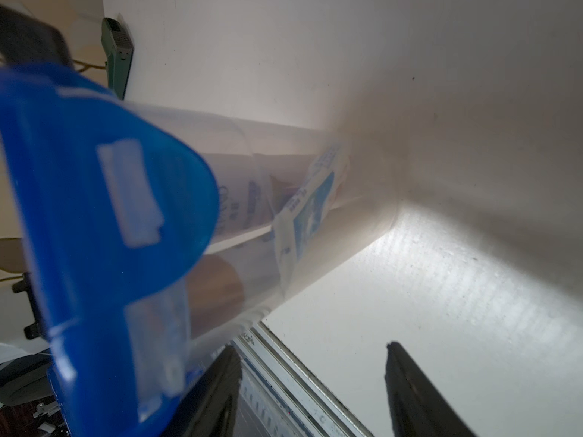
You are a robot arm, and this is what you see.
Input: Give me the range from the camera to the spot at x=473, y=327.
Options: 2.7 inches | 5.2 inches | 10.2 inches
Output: 5.2 inches
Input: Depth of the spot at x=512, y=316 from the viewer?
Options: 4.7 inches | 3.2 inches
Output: 4.7 inches
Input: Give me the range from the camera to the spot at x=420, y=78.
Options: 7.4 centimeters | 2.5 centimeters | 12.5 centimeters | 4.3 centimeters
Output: 12.5 centimeters
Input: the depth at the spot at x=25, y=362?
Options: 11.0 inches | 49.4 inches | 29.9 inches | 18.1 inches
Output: 11.0 inches
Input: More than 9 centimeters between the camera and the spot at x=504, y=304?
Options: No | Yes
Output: Yes
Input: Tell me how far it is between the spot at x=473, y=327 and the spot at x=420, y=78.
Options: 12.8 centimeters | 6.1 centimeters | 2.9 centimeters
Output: 12.8 centimeters
